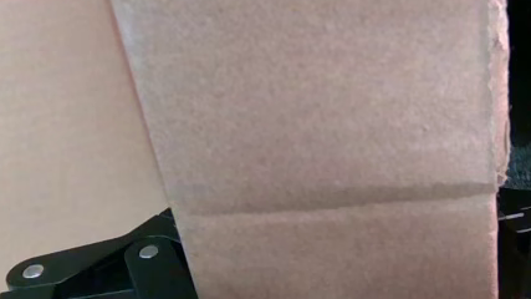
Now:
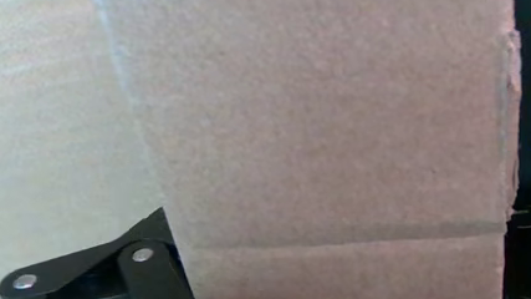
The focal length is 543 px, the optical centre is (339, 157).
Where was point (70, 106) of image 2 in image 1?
[16, 19]
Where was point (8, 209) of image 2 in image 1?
out of view
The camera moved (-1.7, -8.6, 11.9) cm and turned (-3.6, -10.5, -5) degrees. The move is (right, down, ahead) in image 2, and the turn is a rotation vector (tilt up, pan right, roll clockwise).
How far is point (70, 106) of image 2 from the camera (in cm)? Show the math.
Match in image 1: (16, 19)
Lens distortion: small
Without the rotation = (16, 19) rotated by (3.6, 10.5, 5) degrees = (147, -27)
Shift in y = -27 - 106 = -133 px
Pixels from centre = -27 - 157 = -184 px
Depth = (focal length × move down - pixels from centre × move ahead) / shift = (543 × (-8.6) - (-184) × 11.9) / (-133) = (-4669.8 - (-2189.6)) / (-133) = -2480.2 / (-133) = 18.6 cm
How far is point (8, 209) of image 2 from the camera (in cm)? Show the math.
Match in image 1: out of view, so can't triangulate
Depth by eye ≈ 19.9 cm
